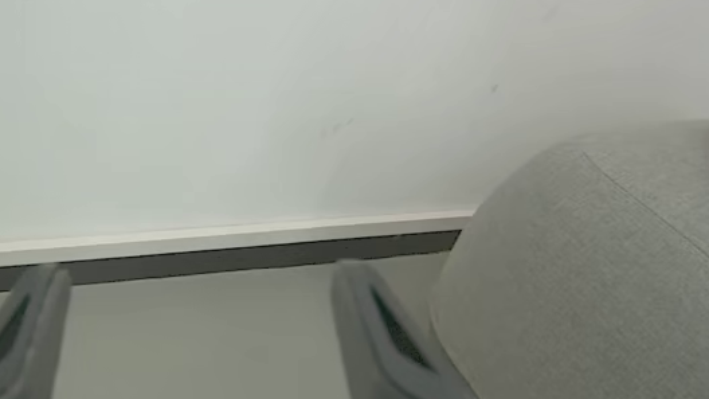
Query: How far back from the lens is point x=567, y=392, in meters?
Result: 0.552 m
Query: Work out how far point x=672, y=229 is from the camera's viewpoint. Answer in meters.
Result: 0.526 m
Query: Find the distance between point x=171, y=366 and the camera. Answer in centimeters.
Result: 67.9 cm
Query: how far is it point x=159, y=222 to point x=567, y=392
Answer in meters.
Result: 0.439 m
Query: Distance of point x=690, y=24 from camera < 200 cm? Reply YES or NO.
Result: YES
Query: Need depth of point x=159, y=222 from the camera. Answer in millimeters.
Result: 731 mm
